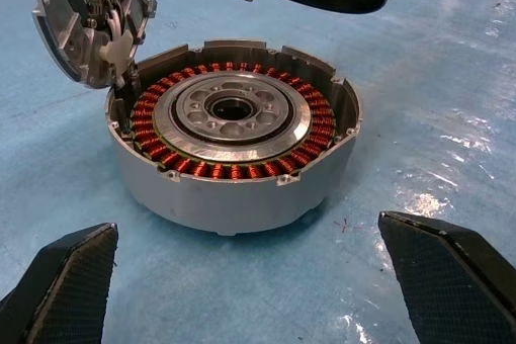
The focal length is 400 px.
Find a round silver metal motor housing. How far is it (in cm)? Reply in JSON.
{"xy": [229, 117], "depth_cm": 15.3}
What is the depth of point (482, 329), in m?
0.066
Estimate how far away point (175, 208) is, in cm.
12.7
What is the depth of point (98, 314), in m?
0.093
